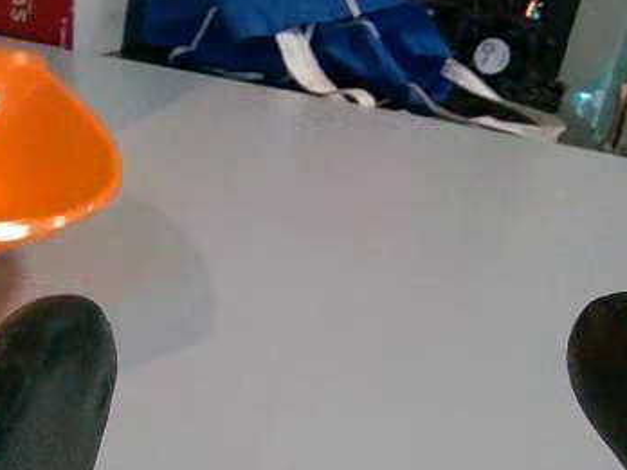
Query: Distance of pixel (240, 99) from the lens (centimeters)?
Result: 70.0 centimeters.
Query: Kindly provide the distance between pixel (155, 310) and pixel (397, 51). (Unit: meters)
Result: 0.667 meters.
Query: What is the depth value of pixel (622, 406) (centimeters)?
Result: 9.1 centimeters.
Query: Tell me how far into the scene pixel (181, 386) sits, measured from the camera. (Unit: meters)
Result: 0.254 meters.
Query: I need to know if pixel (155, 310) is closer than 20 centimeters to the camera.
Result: No.
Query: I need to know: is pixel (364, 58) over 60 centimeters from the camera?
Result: Yes.
